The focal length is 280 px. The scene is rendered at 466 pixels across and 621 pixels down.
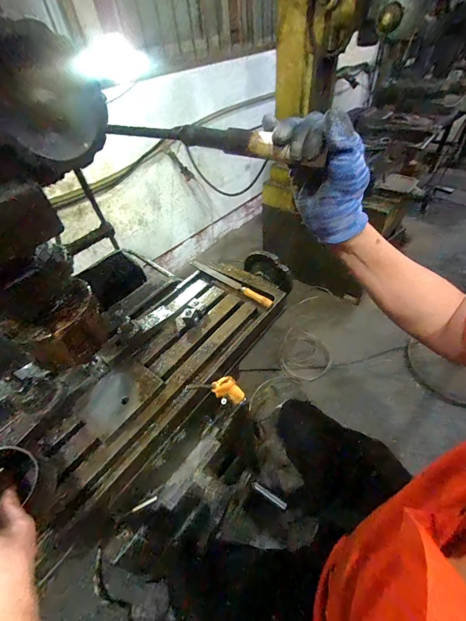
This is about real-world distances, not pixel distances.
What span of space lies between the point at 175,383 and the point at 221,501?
0.253 m

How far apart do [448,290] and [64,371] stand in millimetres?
584

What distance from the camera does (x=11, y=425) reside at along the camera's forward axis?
454mm

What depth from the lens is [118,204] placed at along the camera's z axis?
162.6cm

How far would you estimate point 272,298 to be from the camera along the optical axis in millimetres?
635

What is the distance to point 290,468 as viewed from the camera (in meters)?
0.617

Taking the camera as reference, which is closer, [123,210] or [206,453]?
[206,453]

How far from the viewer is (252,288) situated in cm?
66.6

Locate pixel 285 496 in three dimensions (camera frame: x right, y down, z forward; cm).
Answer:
(10.9, 38.7, 58.4)

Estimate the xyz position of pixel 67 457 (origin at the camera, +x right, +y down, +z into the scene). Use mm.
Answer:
(-265, 235, 451)

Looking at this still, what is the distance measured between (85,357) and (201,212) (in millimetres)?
1823

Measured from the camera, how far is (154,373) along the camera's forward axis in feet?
1.723

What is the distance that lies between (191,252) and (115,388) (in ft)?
6.053

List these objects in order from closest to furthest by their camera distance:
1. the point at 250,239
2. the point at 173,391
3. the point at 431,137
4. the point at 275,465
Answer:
the point at 431,137, the point at 173,391, the point at 275,465, the point at 250,239

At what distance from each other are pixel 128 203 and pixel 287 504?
5.505ft

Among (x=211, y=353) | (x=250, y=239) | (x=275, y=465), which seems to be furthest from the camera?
(x=250, y=239)

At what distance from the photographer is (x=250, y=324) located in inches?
24.00

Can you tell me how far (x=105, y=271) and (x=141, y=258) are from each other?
0.357 ft

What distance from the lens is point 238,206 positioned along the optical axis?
2.350 m

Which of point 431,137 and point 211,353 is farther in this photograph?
point 211,353

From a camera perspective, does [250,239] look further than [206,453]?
Yes

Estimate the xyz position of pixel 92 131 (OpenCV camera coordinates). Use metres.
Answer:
(-0.133, -0.169, 0.267)

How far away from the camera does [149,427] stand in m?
0.477
